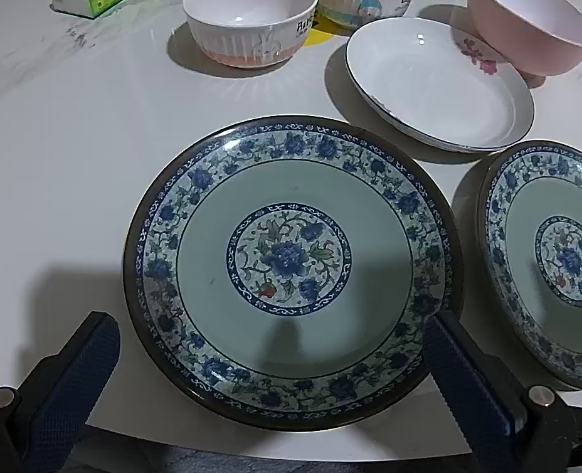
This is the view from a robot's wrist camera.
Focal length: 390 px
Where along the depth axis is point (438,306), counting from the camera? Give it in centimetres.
roughly 20.7 centimeters
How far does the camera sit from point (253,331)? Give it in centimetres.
roughly 20.8 centimeters
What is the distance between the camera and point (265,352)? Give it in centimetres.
roughly 20.3 centimeters
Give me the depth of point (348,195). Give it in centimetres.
roughly 25.0 centimeters
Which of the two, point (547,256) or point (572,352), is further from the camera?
point (547,256)
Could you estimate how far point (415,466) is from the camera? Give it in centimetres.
roughly 20.5 centimeters
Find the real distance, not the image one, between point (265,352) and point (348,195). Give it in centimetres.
roughly 11.3 centimeters
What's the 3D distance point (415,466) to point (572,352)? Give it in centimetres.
roughly 12.6 centimeters
